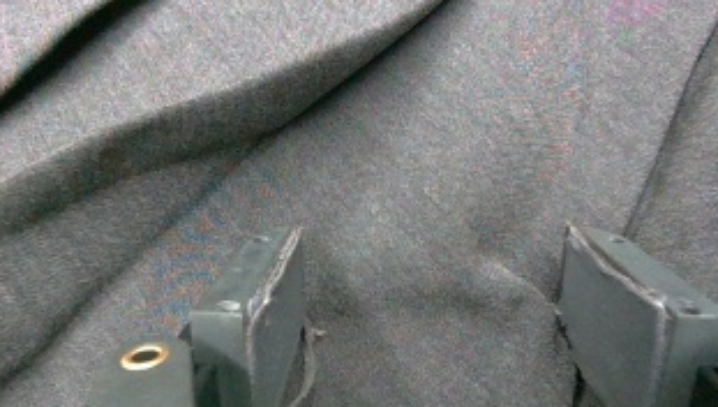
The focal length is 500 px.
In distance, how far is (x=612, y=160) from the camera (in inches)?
4.67

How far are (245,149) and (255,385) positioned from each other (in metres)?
0.078

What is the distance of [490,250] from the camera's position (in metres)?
0.115

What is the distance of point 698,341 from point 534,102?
0.073 m

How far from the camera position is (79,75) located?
13.5 centimetres

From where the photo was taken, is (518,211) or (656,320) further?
(518,211)

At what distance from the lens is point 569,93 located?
0.126 m

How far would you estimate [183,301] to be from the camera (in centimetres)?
11.4

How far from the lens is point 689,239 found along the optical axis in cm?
10.4

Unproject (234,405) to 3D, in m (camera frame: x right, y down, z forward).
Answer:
(-0.017, 0.028, 0.069)

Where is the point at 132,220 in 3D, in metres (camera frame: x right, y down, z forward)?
(-0.053, 0.004, 0.120)

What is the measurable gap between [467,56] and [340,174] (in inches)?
1.81

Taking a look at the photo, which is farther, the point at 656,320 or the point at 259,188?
the point at 259,188

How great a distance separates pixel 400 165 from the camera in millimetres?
123

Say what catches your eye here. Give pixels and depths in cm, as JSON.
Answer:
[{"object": "creased cloth", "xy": [361, 126], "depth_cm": 13.4}]

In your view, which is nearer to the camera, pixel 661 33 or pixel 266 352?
pixel 266 352

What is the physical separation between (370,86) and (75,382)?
0.099m

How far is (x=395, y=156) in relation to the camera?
0.125 meters
